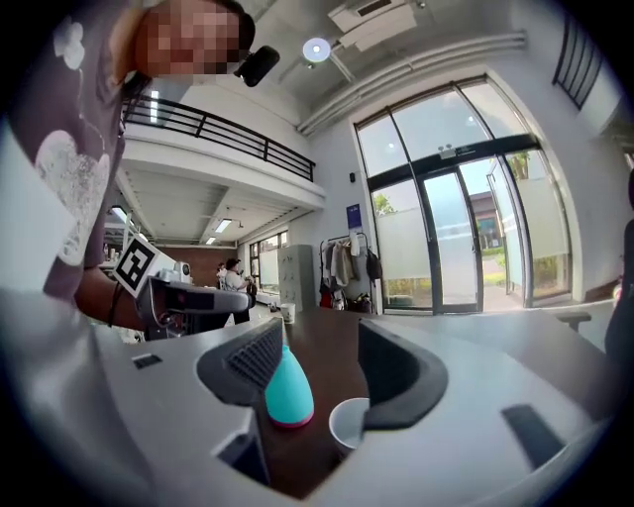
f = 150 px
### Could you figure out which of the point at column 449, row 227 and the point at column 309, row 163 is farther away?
the point at column 309, row 163

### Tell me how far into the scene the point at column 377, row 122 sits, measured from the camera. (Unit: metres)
about 2.68 meters

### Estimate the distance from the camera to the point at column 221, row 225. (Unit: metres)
about 3.49 meters

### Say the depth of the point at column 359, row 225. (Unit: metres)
about 2.69 meters

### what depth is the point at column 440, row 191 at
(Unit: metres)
about 1.98 meters

